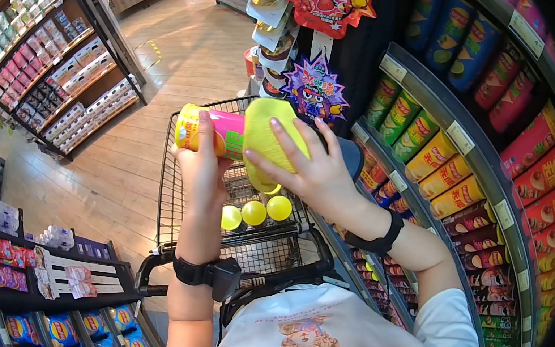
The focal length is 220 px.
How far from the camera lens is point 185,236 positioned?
0.848 feet

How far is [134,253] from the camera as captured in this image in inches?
51.93

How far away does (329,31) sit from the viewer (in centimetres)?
36.9

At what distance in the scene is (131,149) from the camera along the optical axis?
163.6 centimetres

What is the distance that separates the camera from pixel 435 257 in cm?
27.3

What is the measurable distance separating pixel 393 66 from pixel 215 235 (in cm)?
49.0

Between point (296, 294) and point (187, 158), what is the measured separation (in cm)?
30.8

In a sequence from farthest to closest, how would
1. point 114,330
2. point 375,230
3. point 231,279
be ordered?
1. point 114,330
2. point 375,230
3. point 231,279

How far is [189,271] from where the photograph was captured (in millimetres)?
259

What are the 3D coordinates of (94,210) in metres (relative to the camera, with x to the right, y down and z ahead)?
(-1.524, 0.304, 1.379)

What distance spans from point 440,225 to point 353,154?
1.485ft

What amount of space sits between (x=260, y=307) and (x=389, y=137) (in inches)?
21.54

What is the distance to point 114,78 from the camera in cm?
165.7

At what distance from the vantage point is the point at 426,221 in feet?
1.769

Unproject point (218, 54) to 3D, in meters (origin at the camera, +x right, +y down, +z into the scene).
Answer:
(-0.576, -1.273, 2.051)

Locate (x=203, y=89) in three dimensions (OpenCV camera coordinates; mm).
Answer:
(-670, -789, 1890)

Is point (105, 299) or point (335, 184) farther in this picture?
point (105, 299)

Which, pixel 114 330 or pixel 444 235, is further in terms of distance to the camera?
pixel 114 330

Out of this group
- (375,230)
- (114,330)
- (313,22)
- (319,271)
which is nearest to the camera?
(375,230)

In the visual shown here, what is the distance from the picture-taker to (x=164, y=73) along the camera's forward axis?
200.6 centimetres

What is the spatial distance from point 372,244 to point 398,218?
0.057m

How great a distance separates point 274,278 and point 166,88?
208.2 centimetres
